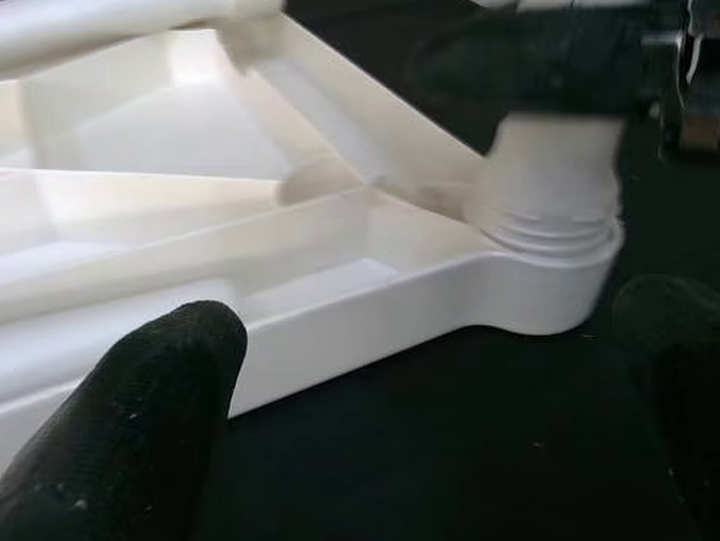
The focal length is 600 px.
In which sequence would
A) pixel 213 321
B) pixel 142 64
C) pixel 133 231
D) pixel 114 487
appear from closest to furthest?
pixel 114 487 < pixel 213 321 < pixel 133 231 < pixel 142 64

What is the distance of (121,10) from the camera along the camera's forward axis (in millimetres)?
352

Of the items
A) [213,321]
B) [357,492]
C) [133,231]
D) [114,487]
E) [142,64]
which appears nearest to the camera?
[114,487]

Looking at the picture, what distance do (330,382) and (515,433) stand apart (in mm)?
64

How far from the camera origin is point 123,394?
0.070 metres

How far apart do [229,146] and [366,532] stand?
227mm

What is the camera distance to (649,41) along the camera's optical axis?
0.140m

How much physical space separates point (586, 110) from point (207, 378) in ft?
0.412

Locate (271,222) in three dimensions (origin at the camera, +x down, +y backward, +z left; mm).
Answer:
(-17, -215, 31)

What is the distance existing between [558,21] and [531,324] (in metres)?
0.107

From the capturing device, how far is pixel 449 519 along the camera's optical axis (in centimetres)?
17.2

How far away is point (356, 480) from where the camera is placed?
0.596ft

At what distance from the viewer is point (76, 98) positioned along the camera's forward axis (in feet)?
1.131

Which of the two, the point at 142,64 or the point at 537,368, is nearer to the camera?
the point at 537,368

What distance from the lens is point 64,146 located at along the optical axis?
331mm

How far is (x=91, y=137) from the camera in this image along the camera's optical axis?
13.34 inches

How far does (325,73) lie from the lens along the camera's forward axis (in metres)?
0.355

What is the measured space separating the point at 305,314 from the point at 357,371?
0.142 feet

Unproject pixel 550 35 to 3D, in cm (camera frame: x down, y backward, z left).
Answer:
(-6.0, -14.8, -4.9)

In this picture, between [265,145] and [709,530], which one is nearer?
[709,530]

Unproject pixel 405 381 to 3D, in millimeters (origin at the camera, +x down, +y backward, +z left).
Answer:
(39, -208, -16)

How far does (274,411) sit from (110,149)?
0.205m

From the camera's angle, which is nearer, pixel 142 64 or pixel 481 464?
pixel 481 464
